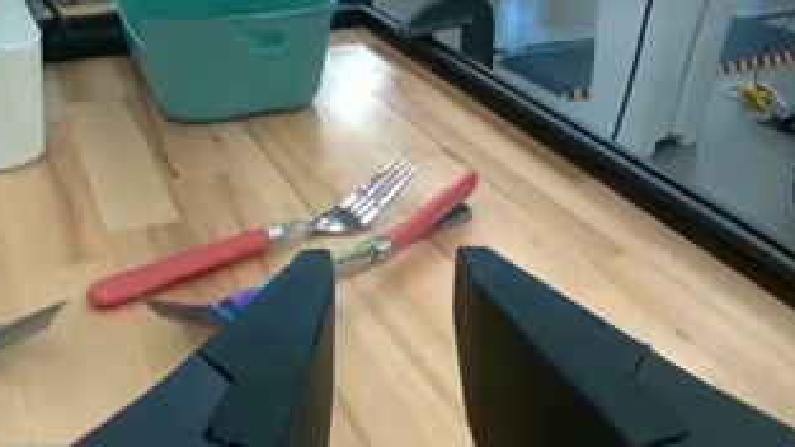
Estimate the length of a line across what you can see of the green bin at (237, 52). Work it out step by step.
Actual size ≈ 13.9 cm
Edges: (130, 44), (328, 29)
Size in pixels = √((328 − 130)² + (44 − 29)²) = 199 px
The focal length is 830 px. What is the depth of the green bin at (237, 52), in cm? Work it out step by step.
Distance from the camera = focal length × actual size / size in pixels = 830 × 13.9 / 199 = 58.0 cm
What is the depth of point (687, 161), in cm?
243.8
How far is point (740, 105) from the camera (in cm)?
283.3
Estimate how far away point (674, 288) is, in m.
0.41
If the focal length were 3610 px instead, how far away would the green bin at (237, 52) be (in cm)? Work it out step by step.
Distance from the camera = focal length × actual size / size in pixels = 3610 × 13.9 / 199 = 252.2 cm
